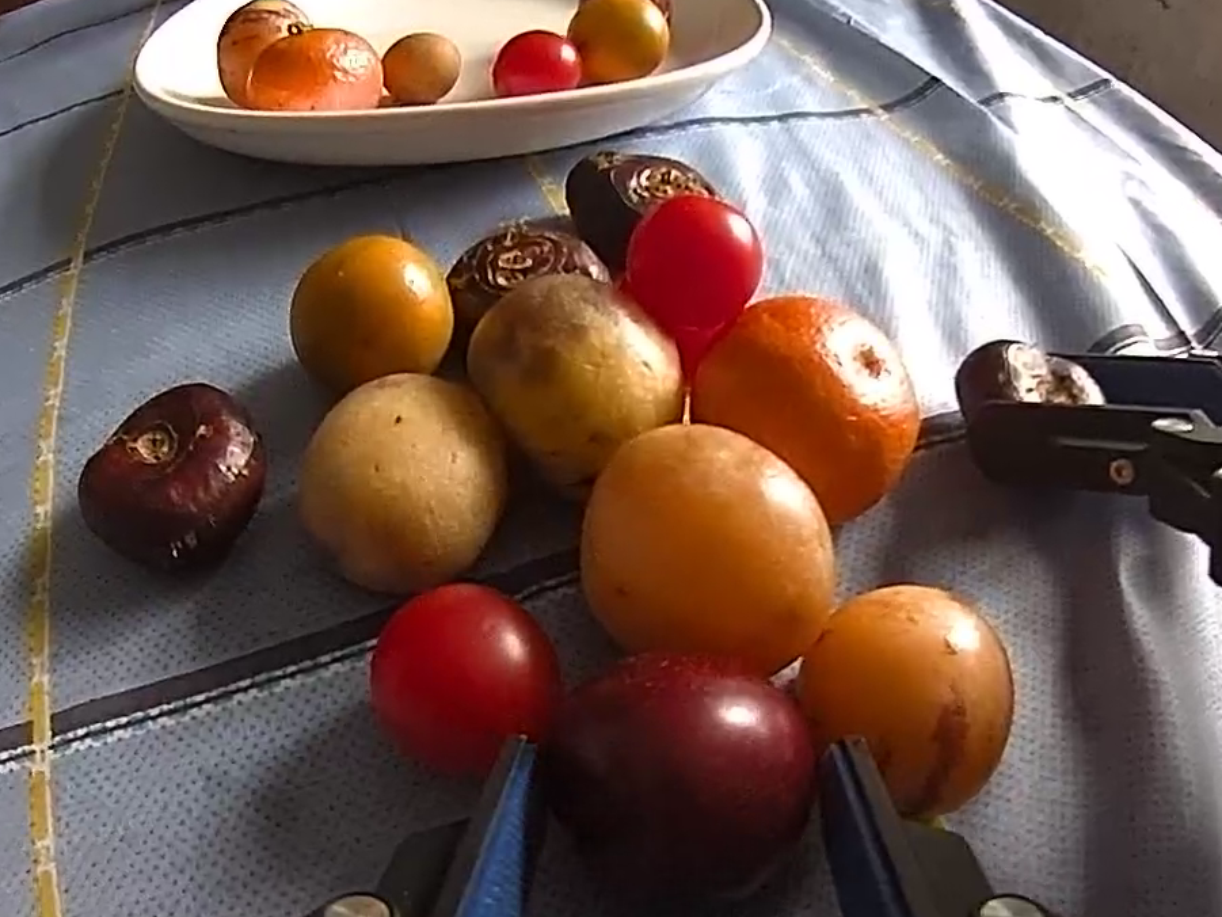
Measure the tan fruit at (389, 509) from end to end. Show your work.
Real span ≈ 4.1 cm
Endpoints: (354, 581), (452, 384)
Apparent span = √((452 - 354)² + (581 - 384)²) = 220 px
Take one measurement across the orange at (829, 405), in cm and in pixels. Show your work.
Real span ≈ 4.3 cm
Endpoints: (727, 329), (905, 462)
Apparent span = √((905 - 727)² + (462 - 329)²) = 222 px
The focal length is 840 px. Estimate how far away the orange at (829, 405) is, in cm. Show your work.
Distance = focal length · real span / apparent span = 840 · 4.3 / 222 = 16.3 cm
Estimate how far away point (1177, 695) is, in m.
0.154
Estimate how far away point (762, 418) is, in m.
0.152
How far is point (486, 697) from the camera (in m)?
0.122
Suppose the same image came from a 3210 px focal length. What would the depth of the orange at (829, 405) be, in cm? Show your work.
Distance = focal length · real span / apparent span = 3210 · 4.3 / 222 = 62.2 cm
